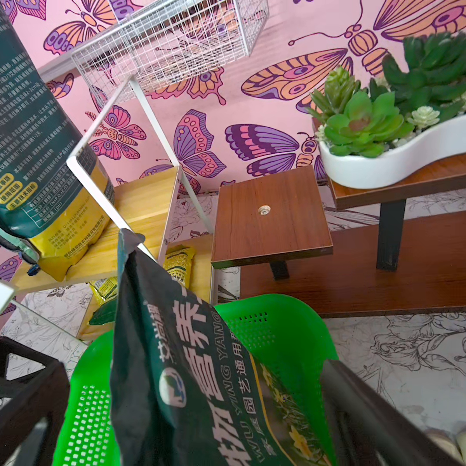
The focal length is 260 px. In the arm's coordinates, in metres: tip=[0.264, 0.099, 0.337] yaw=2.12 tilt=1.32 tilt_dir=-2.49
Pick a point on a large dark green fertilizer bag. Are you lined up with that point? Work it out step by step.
Large dark green fertilizer bag: pixel (200, 405)
Where the gripper would land if lowered vertically: (264, 449)
Gap right in the image: about -0.022 m
Gap up in the image: about 0.011 m
Image right, in the arm's axes = (cos(yaw), sin(yaw)) = (cos(2.12), sin(2.12)) = (-0.522, 0.853)
Image up, in the arm's axes = (-sin(yaw), cos(yaw)) = (-0.853, -0.522)
Move = gap right * image right + gap up * image up = -0.022 * (-0.522, 0.853) + 0.011 * (-0.853, -0.522) = (0.002, -0.025) m
Goal = tip + move = (0.264, 0.099) + (0.002, -0.025) = (0.266, 0.074) m
Distance to move = sqrt(0.002^2 + (-0.025)^2) = 0.025 m
Lined up (within 0.02 m)? 0.025 >= 0.02, so no
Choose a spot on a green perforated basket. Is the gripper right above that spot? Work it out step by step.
Green perforated basket: pixel (278, 327)
Where the gripper would land if lowered vertically: (264, 449)
Gap right in the image: about 0.014 m
Gap up in the image: about 0.153 m
Image right, in the arm's axes = (cos(yaw), sin(yaw)) = (cos(2.12), sin(2.12)) = (-0.522, 0.853)
Image up, in the arm's axes = (-sin(yaw), cos(yaw)) = (-0.853, -0.522)
Move = gap right * image right + gap up * image up = 0.014 * (-0.522, 0.853) + 0.153 * (-0.853, -0.522) = (-0.138, -0.068) m
Goal = tip + move = (0.264, 0.099) + (-0.138, -0.068) = (0.126, 0.031) m
Distance to move = sqrt((-0.138)^2 + (-0.068)^2) = 0.154 m
Lined up (within 0.02 m)? 0.154 >= 0.02, so no
